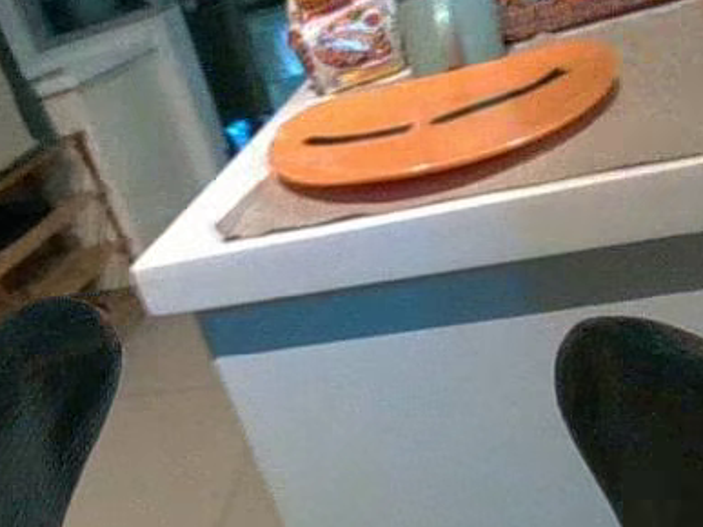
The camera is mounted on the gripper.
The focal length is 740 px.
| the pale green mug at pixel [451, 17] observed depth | 55.9 centimeters |
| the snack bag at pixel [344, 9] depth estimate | 67.1 centimeters |
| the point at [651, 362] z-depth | 8.7 centimeters |
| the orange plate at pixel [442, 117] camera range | 47.5 centimeters |
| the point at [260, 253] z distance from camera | 38.6 centimeters |
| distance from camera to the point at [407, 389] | 43.2 centimeters |
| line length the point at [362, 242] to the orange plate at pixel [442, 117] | 14.2 centimeters |
